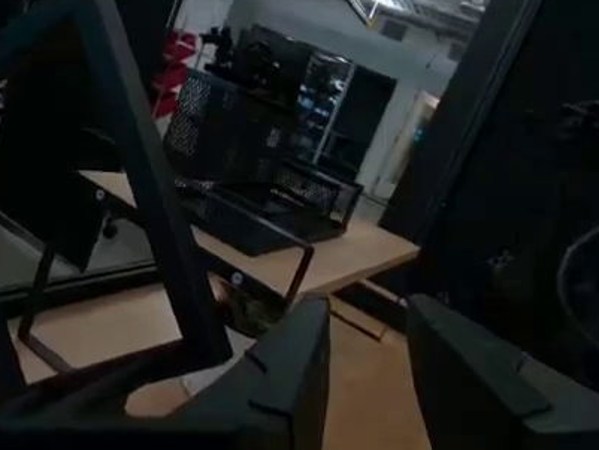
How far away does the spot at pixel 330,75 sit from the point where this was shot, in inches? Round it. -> That's 164 inches.
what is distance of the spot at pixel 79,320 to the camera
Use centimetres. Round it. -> Its depth is about 44 centimetres.
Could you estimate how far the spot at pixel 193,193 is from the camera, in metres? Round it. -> Maybe 0.34 metres.
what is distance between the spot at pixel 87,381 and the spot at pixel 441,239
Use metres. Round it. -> Close to 1.01 metres.
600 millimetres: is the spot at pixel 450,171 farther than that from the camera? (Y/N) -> Y.
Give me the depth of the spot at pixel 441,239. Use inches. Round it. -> Around 45 inches.
